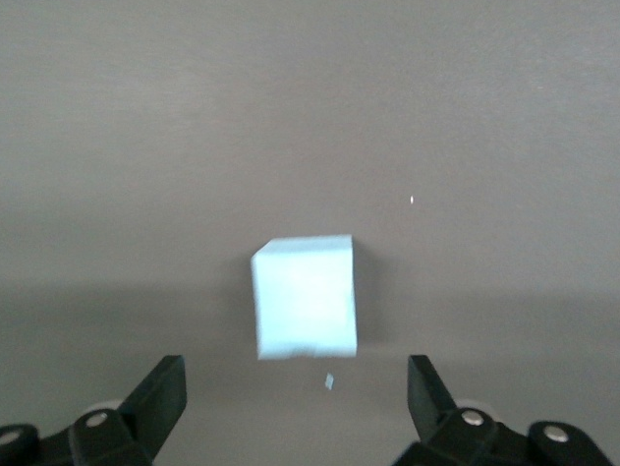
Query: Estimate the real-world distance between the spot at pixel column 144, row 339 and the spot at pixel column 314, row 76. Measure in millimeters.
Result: 226
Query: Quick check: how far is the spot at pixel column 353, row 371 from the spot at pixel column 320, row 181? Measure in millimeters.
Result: 140
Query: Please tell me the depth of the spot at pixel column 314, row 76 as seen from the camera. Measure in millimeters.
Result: 255
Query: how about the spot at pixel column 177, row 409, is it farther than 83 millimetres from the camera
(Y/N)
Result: Y
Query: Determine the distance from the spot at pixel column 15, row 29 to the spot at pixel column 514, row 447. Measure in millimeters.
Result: 363
